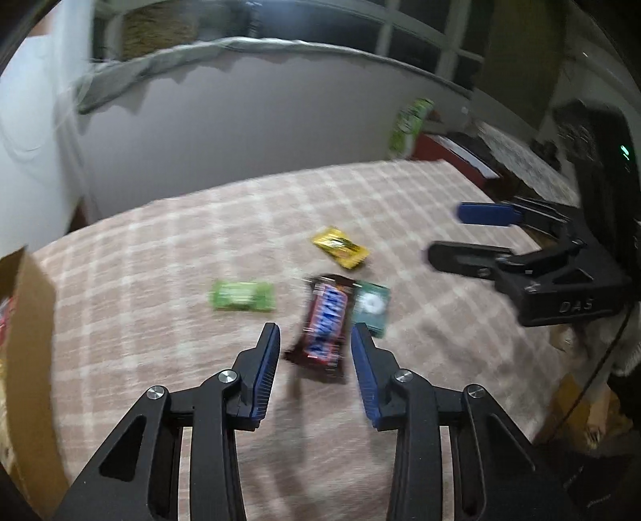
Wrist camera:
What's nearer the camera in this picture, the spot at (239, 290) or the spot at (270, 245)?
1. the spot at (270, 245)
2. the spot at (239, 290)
2.
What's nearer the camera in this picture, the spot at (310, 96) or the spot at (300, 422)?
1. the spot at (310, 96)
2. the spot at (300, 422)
2.
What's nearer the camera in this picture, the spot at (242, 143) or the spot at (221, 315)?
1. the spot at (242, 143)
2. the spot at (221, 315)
2.
